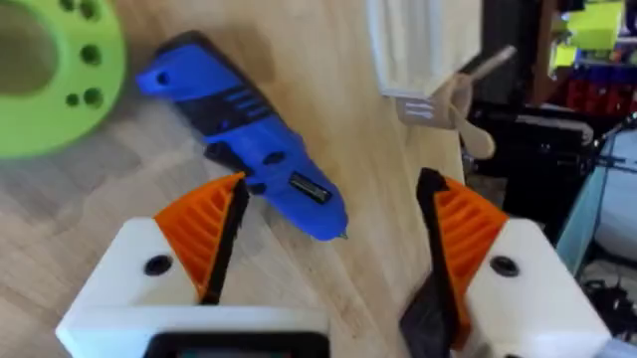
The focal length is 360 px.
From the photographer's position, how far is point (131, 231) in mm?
130

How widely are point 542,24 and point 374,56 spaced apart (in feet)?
3.368

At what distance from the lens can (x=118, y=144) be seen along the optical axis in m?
0.210

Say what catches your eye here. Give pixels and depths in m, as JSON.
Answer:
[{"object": "chunky blue cylindrical powered screwdriver", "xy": [244, 150], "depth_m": 0.225}]

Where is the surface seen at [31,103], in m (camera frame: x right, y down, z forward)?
(-0.130, -0.031, 0.161)

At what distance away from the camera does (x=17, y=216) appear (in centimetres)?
18.4

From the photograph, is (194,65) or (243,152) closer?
(194,65)

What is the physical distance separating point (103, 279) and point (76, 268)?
4.96 inches

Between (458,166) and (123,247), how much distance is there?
1.748 feet

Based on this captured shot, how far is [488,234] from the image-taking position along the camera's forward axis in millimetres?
136

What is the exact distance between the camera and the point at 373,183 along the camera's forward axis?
41.2cm

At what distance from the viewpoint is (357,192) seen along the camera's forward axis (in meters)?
0.393

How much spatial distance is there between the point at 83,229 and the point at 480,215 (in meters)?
0.209

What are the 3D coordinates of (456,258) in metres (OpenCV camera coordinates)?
(0.046, 0.029, 0.127)

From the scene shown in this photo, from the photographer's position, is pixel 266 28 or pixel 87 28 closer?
pixel 87 28

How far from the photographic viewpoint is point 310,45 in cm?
29.5

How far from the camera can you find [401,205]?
0.470 metres

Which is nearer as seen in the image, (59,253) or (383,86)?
(59,253)
